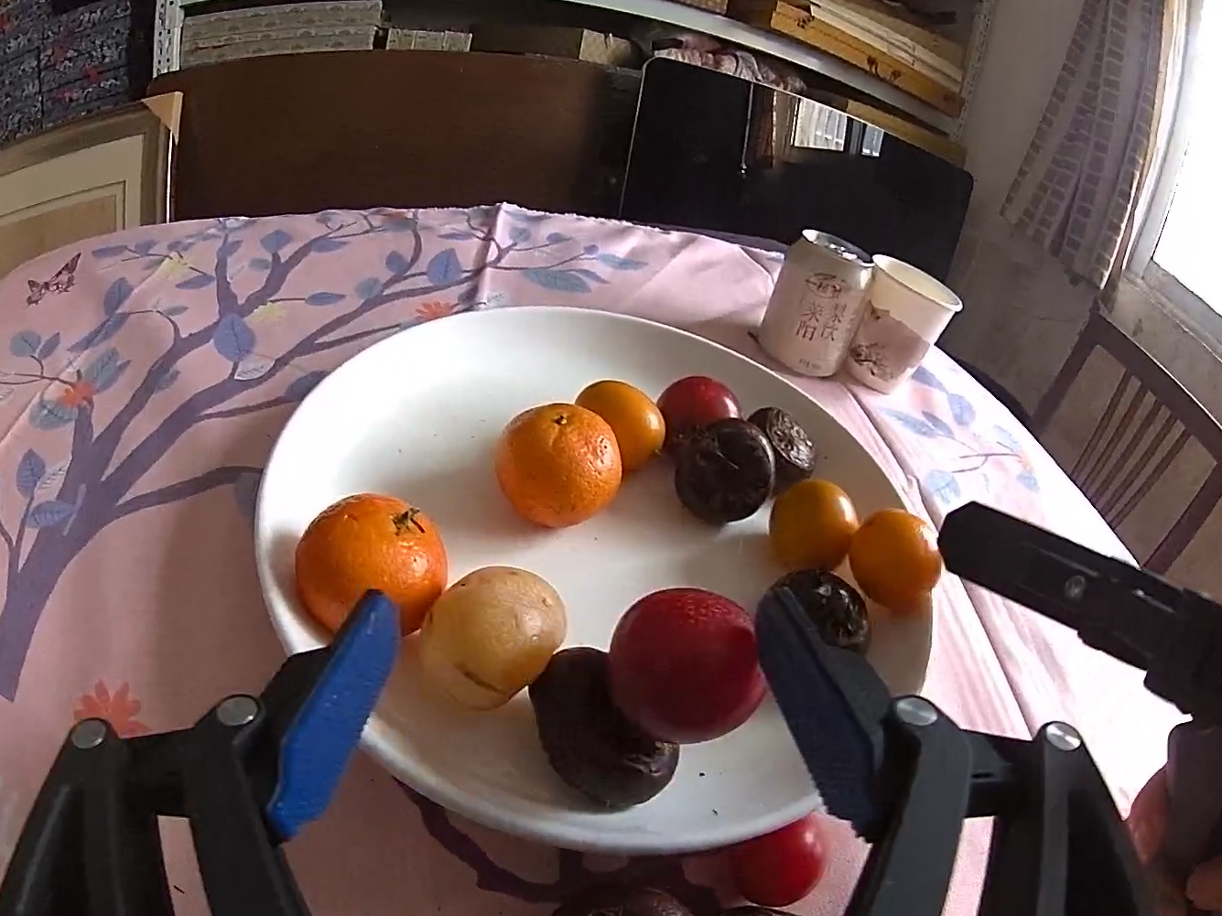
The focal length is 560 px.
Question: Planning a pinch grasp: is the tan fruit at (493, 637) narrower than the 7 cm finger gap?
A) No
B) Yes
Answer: B

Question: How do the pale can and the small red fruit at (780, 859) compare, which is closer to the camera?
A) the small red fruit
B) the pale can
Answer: A

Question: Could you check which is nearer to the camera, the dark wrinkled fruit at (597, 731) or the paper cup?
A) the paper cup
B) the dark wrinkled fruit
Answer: B

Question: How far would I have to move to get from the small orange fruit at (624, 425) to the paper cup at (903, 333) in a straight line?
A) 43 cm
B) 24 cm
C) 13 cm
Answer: B

